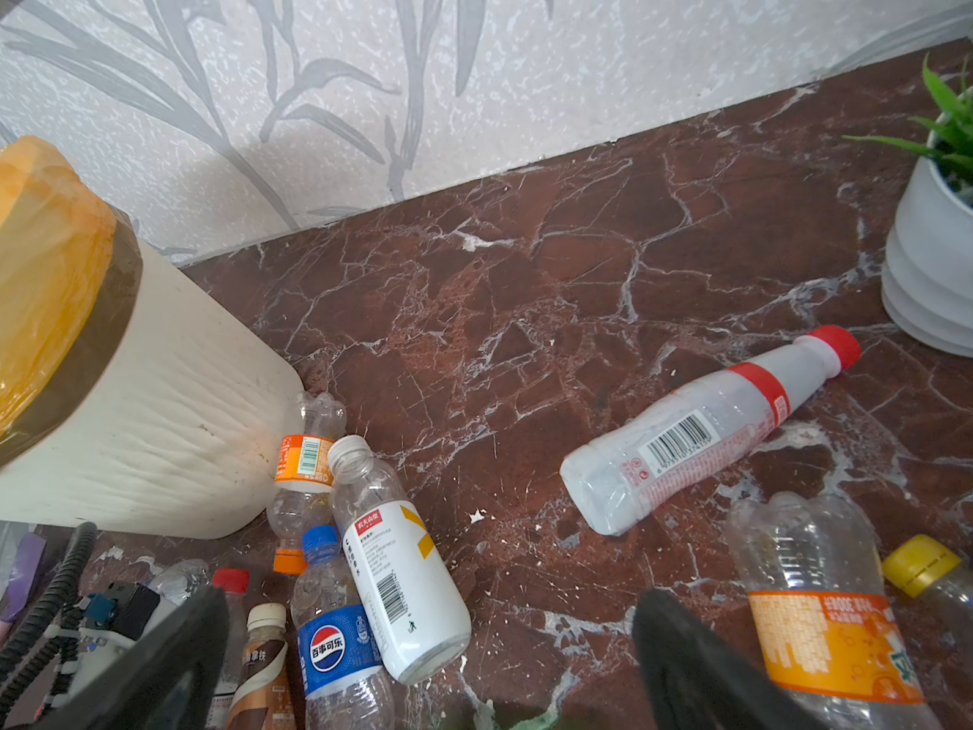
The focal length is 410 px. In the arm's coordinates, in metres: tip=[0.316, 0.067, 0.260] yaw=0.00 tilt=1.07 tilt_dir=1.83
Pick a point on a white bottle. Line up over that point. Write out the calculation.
White bottle: at (703, 425)
Spot straight below the gripper: (577, 628)
Offset right in the image ≈ 0.102 m
Offset up in the image ≈ 0.103 m
Image right, in the arm's axes = (cos(yaw), sin(yaw)) = (cos(0.00), sin(0.00)) = (1.000, 0.000)
Image up, in the arm's axes = (-sin(yaw), cos(yaw)) = (0.000, 1.000)
Move = offset right · image right + offset up · image up = 0.102 · (1.000, 0.000) + 0.103 · (0.000, 1.000) = (0.102, 0.103) m
New position = tip + move = (0.316, 0.067) + (0.102, 0.103) = (0.418, 0.170) m
Length of the move = √(0.102² + 0.103²) = 0.145 m
Lined up before the move (within 0.02 m)? 0.145 ≥ 0.02, so no
